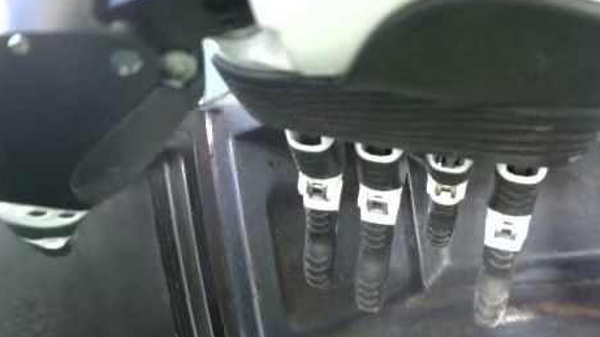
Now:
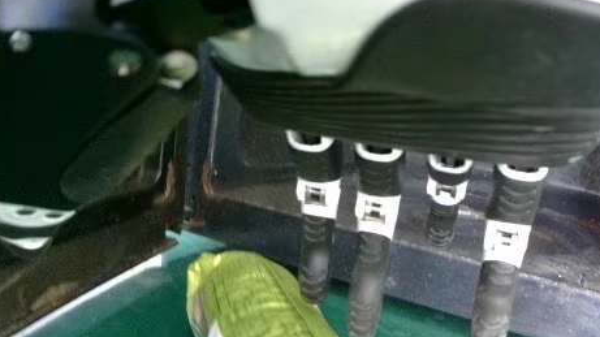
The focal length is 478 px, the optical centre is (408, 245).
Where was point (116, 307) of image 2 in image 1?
out of view
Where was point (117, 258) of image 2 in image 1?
out of view
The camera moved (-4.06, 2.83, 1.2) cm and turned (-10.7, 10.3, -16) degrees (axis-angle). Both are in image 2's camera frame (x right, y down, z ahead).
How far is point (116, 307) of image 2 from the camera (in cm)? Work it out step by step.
Match in image 1: out of view, so can't triangulate
Depth by eye: about 23.0 cm
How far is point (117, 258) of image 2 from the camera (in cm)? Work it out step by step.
Match in image 1: out of view, so can't triangulate
Depth by eye: about 25.2 cm
